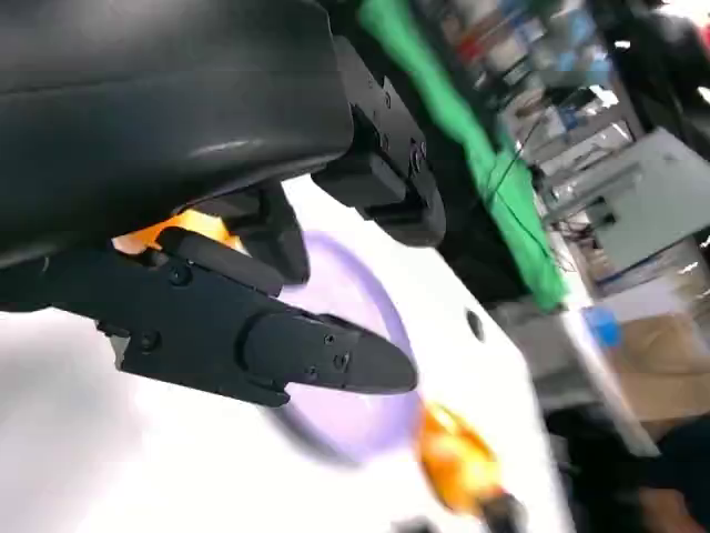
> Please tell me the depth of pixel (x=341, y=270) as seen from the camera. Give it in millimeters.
I'd say 404 millimeters.
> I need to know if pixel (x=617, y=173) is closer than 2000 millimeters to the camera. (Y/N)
Y.
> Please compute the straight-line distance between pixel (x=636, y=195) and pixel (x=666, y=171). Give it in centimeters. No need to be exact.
I'd say 10 centimeters.
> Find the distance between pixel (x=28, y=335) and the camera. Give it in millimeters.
About 196 millimeters.
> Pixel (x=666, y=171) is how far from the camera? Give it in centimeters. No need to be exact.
About 114 centimeters from the camera.
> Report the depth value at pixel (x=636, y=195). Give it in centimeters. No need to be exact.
It's about 115 centimeters away.
